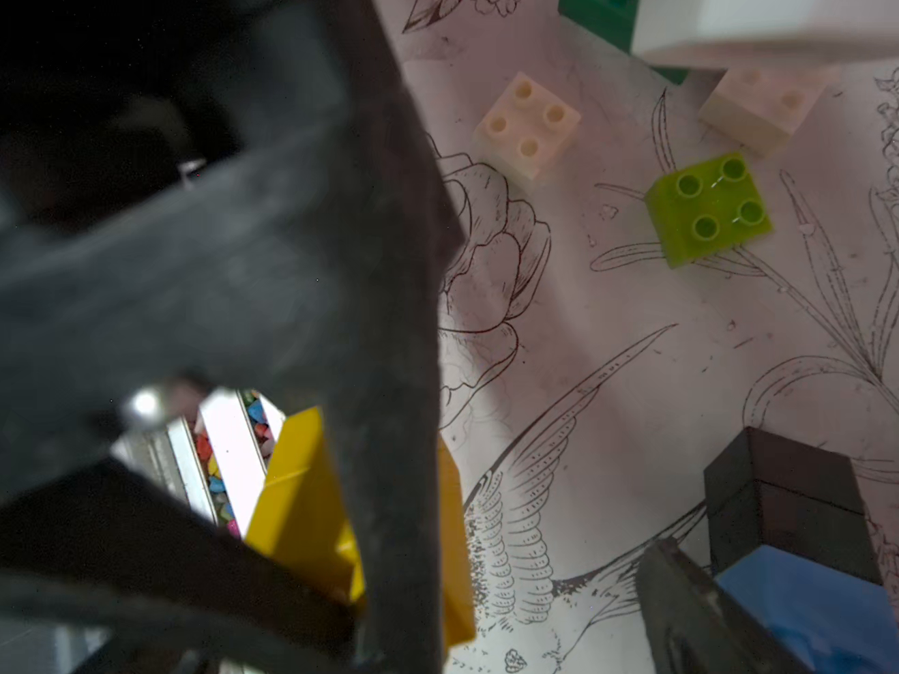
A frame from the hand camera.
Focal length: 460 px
how far ahead of the gripper tips is the long blue brick at x=819, y=606 along its axis
Answer: 0.015 m.
Estimate the sideways and vertical offset of the long blue brick at x=819, y=606 from the gripper's line of sight.
A: right by 0.101 m, then down by 0.033 m
B: left by 0.101 m, then down by 0.033 m
C: left by 0.101 m, then up by 0.033 m
D: right by 0.101 m, then up by 0.033 m
Answer: A
